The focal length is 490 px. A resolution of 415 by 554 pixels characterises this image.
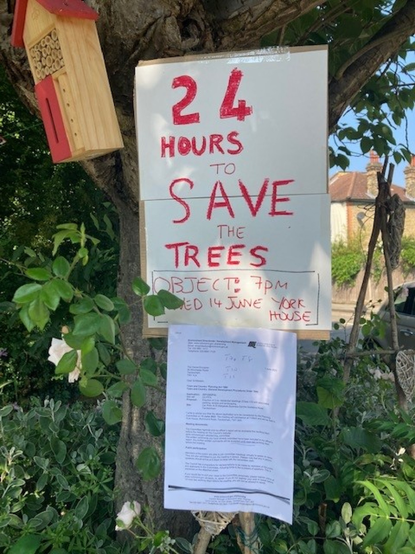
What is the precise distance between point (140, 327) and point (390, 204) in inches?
40.5

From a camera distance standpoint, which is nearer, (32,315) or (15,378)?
(32,315)

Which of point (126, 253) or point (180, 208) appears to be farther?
point (126, 253)

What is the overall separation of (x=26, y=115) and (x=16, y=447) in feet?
7.04

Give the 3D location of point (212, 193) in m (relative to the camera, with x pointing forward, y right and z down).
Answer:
(1.19, 0.01, -0.20)

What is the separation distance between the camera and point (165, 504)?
1.22 meters

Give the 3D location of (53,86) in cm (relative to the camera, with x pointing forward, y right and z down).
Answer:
(117, -37, -45)

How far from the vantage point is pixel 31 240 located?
2959 millimetres

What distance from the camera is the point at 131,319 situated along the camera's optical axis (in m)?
1.71

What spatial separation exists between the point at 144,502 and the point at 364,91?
2.25 meters

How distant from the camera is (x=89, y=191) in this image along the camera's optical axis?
3.03 metres

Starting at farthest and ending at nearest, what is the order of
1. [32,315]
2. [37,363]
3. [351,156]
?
[37,363]
[351,156]
[32,315]

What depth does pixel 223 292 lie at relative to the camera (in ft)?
3.95

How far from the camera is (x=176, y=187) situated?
1208 millimetres

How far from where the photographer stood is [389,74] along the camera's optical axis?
284 cm

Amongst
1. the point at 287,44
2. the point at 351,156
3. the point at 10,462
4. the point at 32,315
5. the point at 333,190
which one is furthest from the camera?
the point at 333,190

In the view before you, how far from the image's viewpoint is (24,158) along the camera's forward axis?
306 centimetres

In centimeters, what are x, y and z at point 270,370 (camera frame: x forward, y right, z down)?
(121, 15, 23)

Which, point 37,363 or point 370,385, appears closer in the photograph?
point 370,385

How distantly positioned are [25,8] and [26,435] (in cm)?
137

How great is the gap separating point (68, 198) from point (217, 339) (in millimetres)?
2177

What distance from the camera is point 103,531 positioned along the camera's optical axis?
150 centimetres

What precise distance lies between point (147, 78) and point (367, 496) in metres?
1.26
